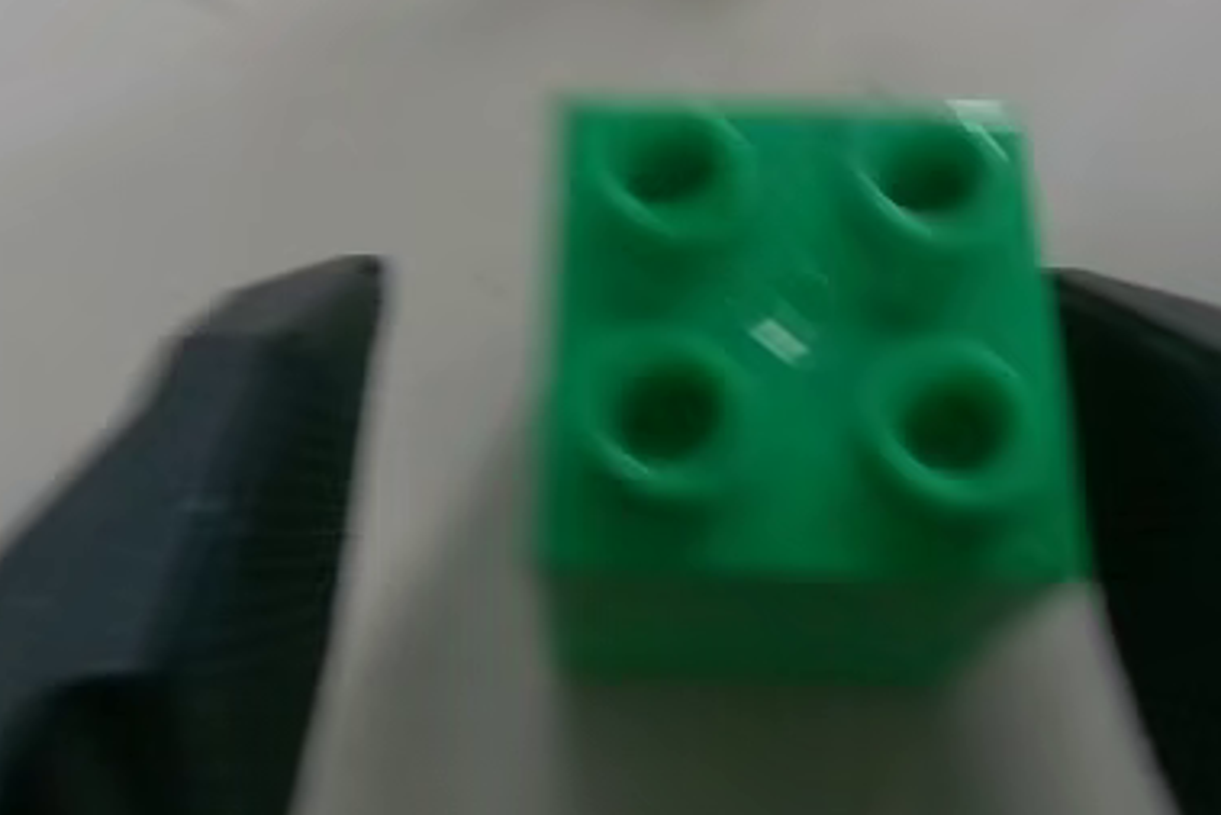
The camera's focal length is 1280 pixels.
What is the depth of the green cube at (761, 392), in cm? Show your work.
Actual size ≈ 3.2 cm
Edge pixels: (546, 390), (1065, 396)
Size in the image = √((1065 − 546)² + (396 − 390)²) = 519 px
Distance from the camera = focal length × actual size / size in the image = 1280 × 3.2 / 519 = 7.9 cm
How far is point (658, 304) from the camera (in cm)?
8.4
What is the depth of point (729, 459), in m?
0.08
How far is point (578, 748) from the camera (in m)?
0.10
